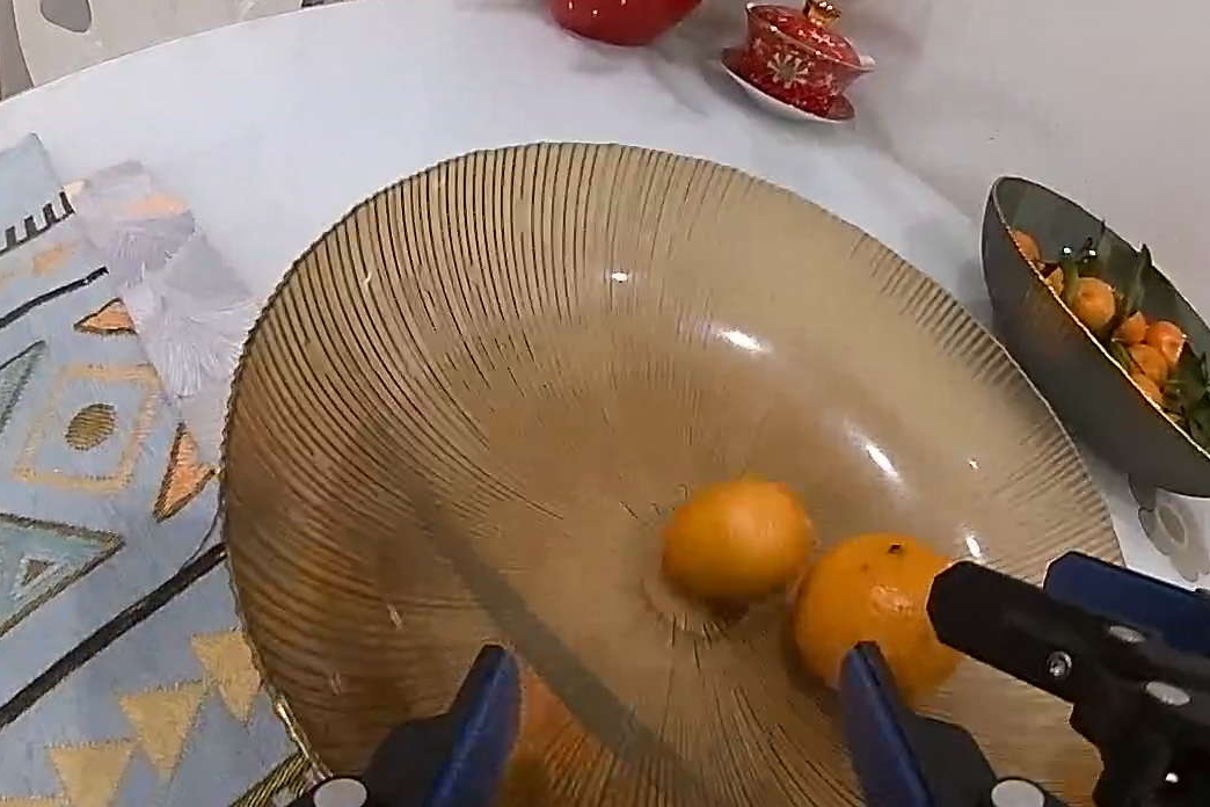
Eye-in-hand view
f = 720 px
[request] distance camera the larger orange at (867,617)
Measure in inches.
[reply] I'd estimate 7.6 in.
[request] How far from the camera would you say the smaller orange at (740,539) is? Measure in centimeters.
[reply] Looks like 19.8 cm.
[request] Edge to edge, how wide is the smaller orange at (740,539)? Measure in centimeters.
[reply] Probably around 4.5 cm.
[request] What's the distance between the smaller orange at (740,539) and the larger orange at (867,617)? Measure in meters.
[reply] It comes to 0.042 m.
